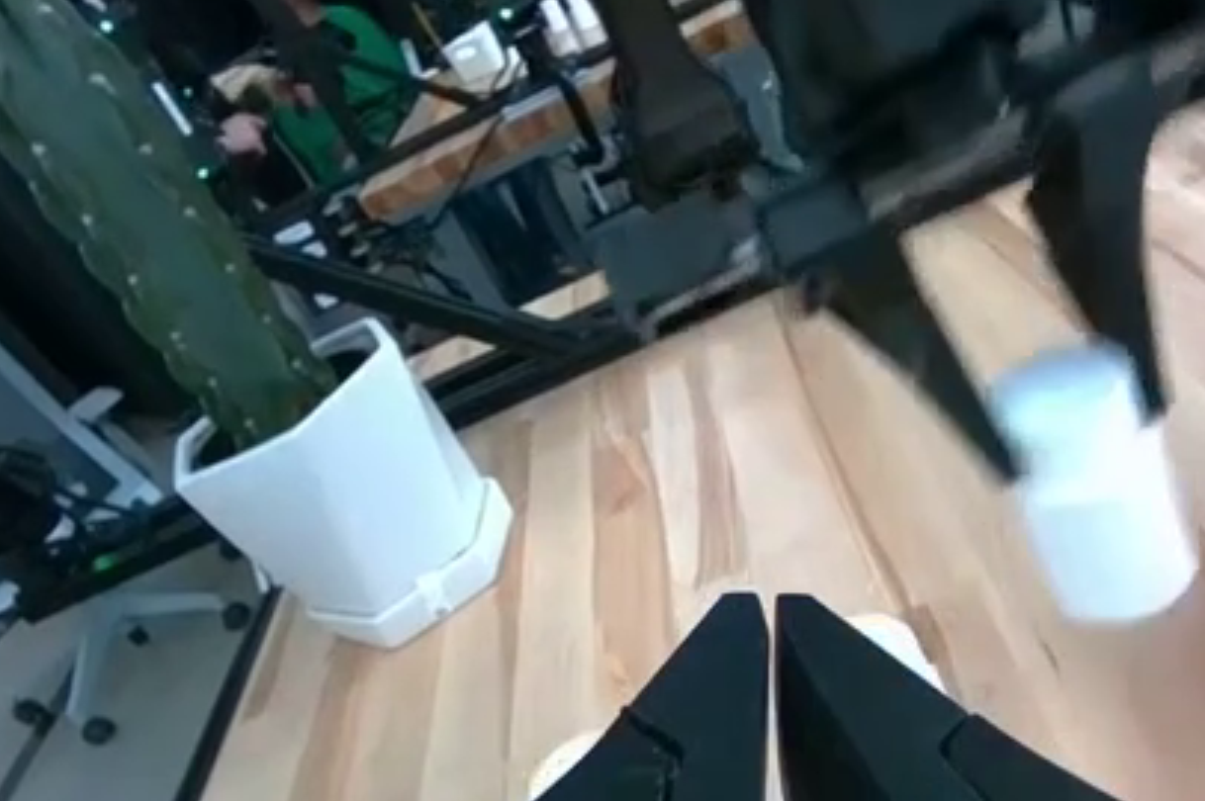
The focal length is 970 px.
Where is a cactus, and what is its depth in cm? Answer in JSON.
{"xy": [78, 126], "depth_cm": 40.5}
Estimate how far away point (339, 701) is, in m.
0.524
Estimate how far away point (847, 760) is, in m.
0.073
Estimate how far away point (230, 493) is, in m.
0.476
